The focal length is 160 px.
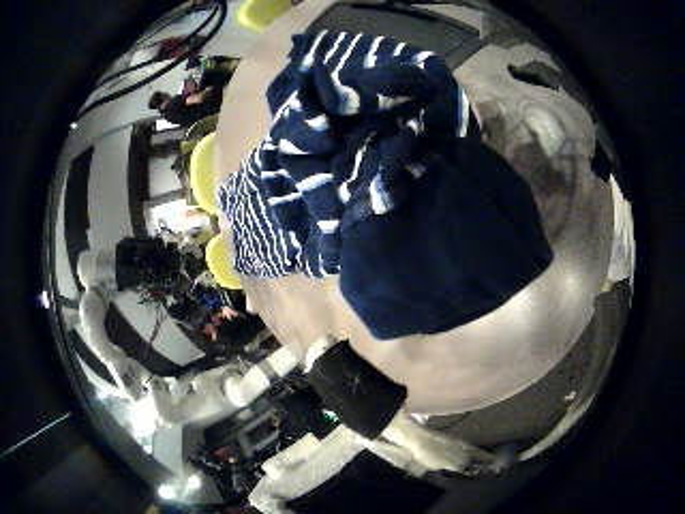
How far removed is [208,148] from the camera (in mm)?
509

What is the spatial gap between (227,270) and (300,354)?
92.5 cm

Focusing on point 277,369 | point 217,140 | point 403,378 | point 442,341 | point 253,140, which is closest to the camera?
point 442,341

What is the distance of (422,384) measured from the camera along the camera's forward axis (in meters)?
0.159

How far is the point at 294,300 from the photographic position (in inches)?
11.72

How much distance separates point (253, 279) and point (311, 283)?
28.6 cm

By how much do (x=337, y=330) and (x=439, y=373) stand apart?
0.512 ft

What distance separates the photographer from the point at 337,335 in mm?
242

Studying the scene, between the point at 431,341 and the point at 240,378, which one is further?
the point at 240,378

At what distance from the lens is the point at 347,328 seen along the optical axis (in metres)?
0.219

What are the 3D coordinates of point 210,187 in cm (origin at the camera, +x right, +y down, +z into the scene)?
(-60.0, -31.0, 60.4)

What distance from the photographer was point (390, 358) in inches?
7.16

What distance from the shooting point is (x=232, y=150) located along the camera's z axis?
309 mm

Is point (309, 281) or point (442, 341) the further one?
point (309, 281)

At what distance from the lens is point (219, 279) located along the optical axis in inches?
38.20

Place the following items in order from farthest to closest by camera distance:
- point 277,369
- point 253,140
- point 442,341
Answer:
point 277,369
point 253,140
point 442,341

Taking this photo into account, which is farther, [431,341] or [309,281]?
[309,281]

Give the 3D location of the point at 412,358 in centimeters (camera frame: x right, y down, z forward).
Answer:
(8.8, 12.6, 16.0)

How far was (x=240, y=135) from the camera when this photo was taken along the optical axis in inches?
10.42

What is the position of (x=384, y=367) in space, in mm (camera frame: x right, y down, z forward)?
(66, 163, 195)

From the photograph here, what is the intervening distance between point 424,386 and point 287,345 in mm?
407

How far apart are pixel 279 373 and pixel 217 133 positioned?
34.37 inches

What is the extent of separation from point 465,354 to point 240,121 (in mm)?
532
